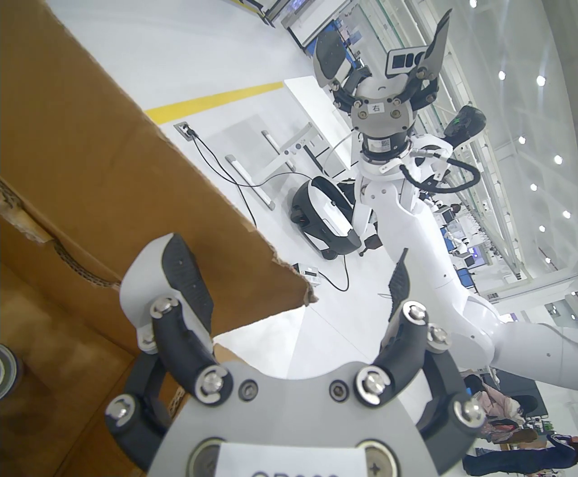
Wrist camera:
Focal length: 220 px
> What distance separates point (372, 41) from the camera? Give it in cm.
Around 623.6 centimeters.
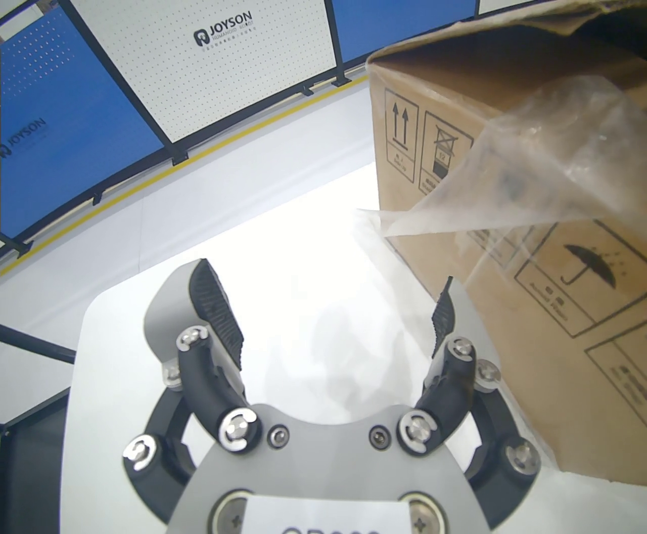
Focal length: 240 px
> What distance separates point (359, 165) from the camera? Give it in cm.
Around 129.2 centimeters.
